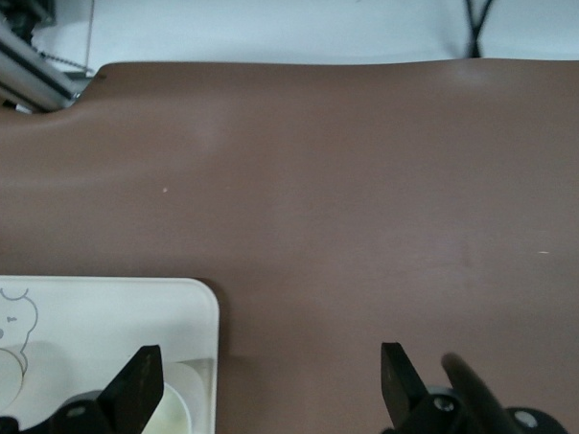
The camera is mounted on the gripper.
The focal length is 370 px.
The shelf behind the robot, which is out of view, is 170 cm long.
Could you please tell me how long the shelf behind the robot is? The shelf behind the robot is 170 cm long.
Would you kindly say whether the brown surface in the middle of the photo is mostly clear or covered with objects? Mostly clear
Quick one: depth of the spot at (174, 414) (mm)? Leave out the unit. 321
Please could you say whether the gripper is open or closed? The gripper is open, with its fingers spread apart.
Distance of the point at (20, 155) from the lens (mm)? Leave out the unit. 395
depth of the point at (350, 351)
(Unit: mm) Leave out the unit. 354
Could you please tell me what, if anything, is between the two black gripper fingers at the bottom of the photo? Nothing is held in the space between the two black fingers.
